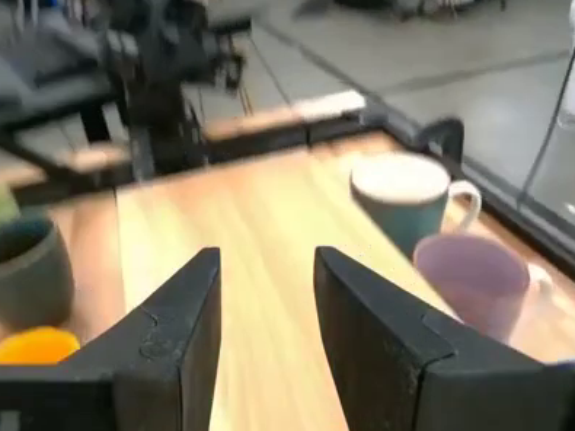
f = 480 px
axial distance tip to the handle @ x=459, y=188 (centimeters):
35.4
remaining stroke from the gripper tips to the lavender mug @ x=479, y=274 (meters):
0.264
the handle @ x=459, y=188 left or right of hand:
right
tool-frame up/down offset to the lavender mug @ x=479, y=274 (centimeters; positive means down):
16.5
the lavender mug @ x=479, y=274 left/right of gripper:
right
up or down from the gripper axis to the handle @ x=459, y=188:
down
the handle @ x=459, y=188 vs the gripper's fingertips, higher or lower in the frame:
higher
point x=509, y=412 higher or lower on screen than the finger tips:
lower
